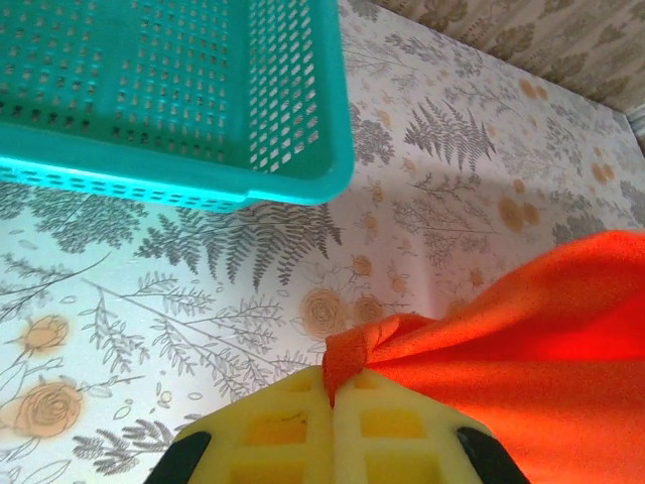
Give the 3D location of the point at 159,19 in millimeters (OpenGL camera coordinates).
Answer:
(-135, 181, -315)

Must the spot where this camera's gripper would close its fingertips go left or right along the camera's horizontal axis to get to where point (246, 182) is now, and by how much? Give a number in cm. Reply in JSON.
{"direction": "left", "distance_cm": 3.9}

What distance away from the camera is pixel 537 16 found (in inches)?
21.57

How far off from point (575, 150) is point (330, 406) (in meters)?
0.695

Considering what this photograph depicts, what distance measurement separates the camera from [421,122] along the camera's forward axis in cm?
44.3

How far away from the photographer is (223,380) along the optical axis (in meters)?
0.248

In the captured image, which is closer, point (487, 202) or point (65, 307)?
point (65, 307)

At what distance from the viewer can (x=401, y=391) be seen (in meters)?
0.076

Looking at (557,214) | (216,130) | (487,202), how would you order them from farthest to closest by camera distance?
(557,214)
(487,202)
(216,130)

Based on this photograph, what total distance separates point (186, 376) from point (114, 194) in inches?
4.77

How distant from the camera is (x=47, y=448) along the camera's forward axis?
0.197 m

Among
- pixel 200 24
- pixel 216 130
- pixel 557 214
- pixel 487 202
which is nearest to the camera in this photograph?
pixel 216 130

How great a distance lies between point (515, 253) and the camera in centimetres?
44.4

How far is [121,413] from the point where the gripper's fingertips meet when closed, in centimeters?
17.9

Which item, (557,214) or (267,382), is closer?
(267,382)

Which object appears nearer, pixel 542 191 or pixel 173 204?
pixel 173 204

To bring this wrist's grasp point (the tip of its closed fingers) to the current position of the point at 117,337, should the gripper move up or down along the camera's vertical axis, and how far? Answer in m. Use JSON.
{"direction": "down", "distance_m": 0.021}

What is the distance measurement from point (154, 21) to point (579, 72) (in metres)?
0.685

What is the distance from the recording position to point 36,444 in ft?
0.640

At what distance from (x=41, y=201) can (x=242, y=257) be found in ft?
0.414

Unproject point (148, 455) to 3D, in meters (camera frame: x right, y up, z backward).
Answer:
(-0.098, -0.118, -0.216)

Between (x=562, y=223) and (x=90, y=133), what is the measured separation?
0.542 metres

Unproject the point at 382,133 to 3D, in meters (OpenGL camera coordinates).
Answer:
(0.058, 0.112, -0.404)

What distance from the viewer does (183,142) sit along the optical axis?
29.0 cm

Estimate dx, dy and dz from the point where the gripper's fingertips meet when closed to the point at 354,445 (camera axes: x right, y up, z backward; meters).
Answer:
(0.002, 0.004, 0.034)

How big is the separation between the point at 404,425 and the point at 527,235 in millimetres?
460

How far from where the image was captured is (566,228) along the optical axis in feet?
1.704
